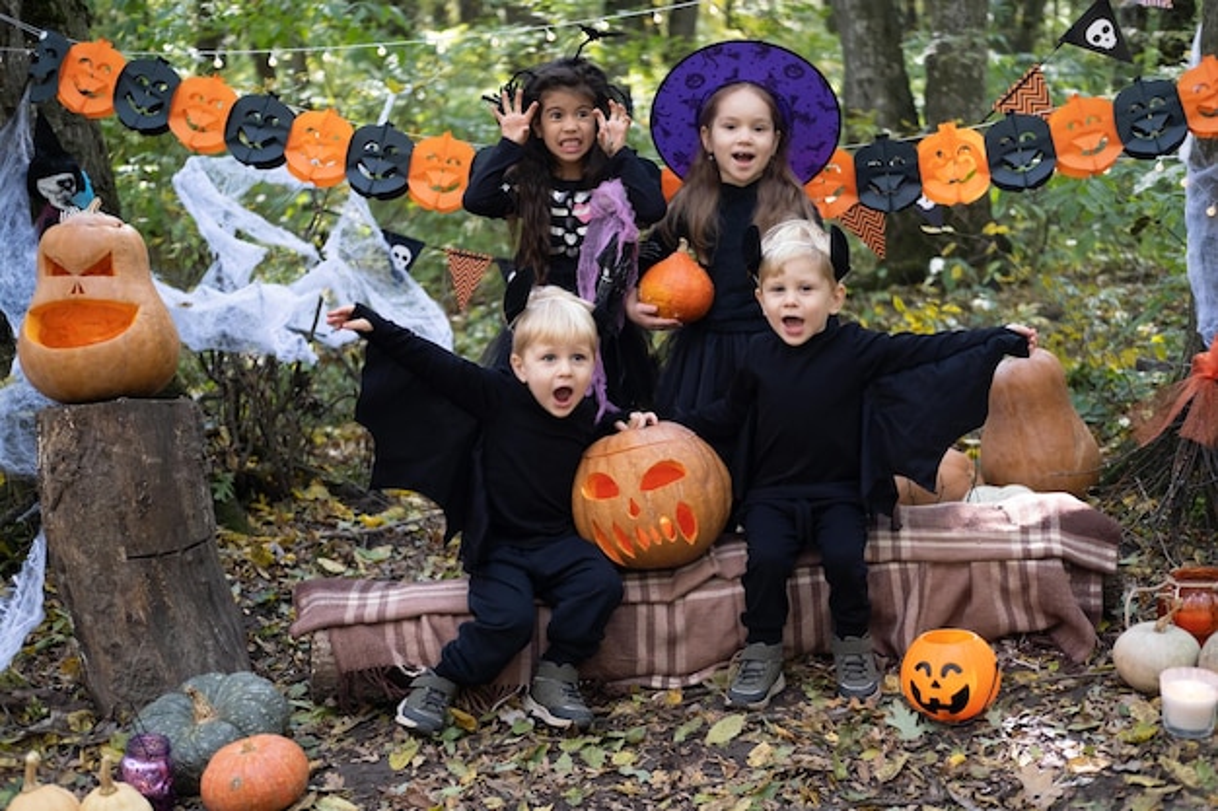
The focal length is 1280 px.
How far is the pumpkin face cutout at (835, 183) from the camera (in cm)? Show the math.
Opposite edges: (852, 155), (811, 202)
Real size ≈ 26.2 cm
Size in the image = √((852 − 811)² + (202 − 155)²) = 62 px
Distance from the camera = focal length × real size ÷ size in the image = 1280 × 26.2 ÷ 62 = 540.9 cm
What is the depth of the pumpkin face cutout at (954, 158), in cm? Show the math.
Opposite edges: (953, 122), (953, 205)
Real size ≈ 34.2 cm
Size in the image = 205 − 122 = 83 px
Distance from the camera = focal length × real size ÷ size in the image = 1280 × 34.2 ÷ 83 = 527.4 cm
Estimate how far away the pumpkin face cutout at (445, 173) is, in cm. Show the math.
Opposite edges: (444, 132), (444, 213)
Real size ≈ 34.1 cm
Size in the image = 213 − 132 = 81 px
Distance from the camera = focal length × real size ÷ size in the image = 1280 × 34.1 ÷ 81 = 538.9 cm
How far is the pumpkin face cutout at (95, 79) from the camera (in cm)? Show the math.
Opposite edges: (90, 41), (90, 118)
Real size ≈ 32.3 cm
Size in the image = 118 − 41 = 77 px
Distance from the camera = focal length × real size ÷ size in the image = 1280 × 32.3 ÷ 77 = 536.9 cm
